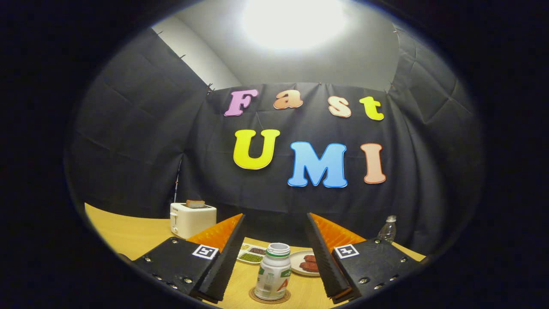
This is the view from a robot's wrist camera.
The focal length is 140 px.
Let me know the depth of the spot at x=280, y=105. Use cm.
Its depth is about 88.5 cm.
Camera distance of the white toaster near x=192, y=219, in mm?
420 mm from the camera.
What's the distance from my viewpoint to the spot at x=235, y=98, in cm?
Estimated at 99.2 cm.
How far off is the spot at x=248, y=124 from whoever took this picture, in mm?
Around 882 mm.
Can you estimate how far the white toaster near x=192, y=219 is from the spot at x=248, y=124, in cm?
About 71.2 cm apart.
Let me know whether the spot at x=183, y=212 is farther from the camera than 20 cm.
yes
